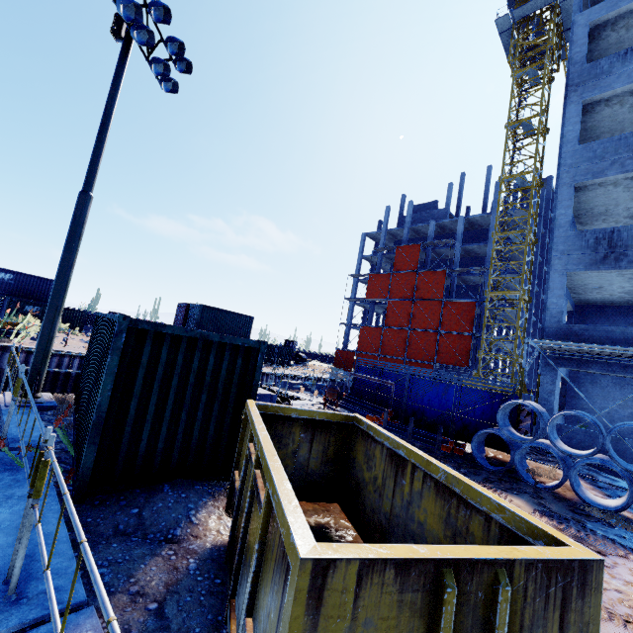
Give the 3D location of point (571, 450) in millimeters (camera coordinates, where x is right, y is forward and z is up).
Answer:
(7292, 9062, -3837)

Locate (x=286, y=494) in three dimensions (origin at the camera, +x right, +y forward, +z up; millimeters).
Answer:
(-186, 1950, -1094)

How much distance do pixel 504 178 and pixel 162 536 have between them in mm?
32247

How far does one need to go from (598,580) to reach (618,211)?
68.0 ft

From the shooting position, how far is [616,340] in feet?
38.8

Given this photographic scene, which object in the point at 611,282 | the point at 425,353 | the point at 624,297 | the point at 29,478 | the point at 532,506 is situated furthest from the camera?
the point at 425,353

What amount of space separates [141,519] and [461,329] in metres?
38.4

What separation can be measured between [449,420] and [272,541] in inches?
461

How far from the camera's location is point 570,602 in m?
1.77

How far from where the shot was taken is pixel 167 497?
458 cm

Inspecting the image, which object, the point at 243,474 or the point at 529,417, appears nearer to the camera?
the point at 243,474

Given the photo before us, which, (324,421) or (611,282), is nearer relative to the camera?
(324,421)

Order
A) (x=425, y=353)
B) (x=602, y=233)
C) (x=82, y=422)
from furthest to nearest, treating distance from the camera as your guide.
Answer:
1. (x=425, y=353)
2. (x=602, y=233)
3. (x=82, y=422)

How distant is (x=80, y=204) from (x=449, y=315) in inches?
1483

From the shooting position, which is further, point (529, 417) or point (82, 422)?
point (529, 417)

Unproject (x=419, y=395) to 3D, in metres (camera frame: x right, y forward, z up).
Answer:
(4.30, 13.18, -3.27)

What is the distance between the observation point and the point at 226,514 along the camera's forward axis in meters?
4.51

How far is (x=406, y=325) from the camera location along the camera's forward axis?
4228 centimetres

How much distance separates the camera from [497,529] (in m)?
2.42

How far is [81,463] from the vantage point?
4.41 m

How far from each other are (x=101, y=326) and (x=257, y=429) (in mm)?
5466

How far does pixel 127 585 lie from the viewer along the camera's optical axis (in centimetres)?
314

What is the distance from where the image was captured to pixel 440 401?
1254cm
